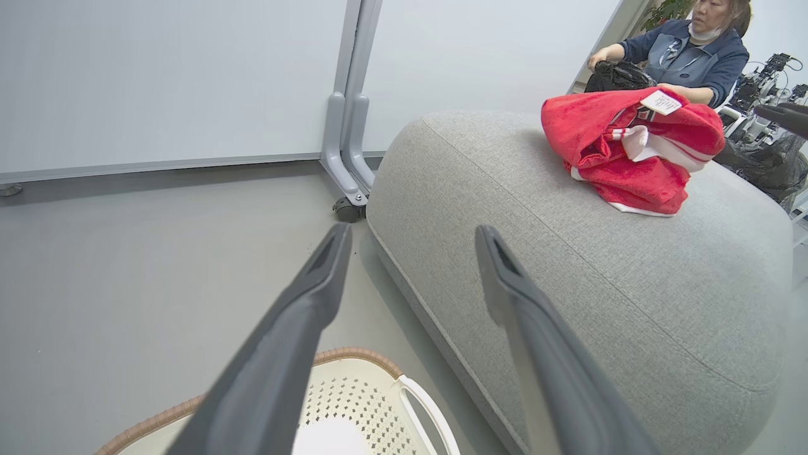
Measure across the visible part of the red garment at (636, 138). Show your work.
Real size ≈ 16.6 cm
Edges: (574, 94), (689, 176)
Size in pixels = √((689 − 574)² + (176 − 94)²) = 141 px
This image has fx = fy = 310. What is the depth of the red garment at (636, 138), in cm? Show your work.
Distance = focal length × real size ÷ size in pixels = 310 × 16.6 ÷ 141 = 36.5 cm
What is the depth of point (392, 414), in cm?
35.6
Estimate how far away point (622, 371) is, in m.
0.268
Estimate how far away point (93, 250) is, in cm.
49.2
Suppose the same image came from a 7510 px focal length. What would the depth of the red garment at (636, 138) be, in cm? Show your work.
Distance = focal length × real size ÷ size in pixels = 7510 × 16.6 ÷ 141 = 884.2 cm
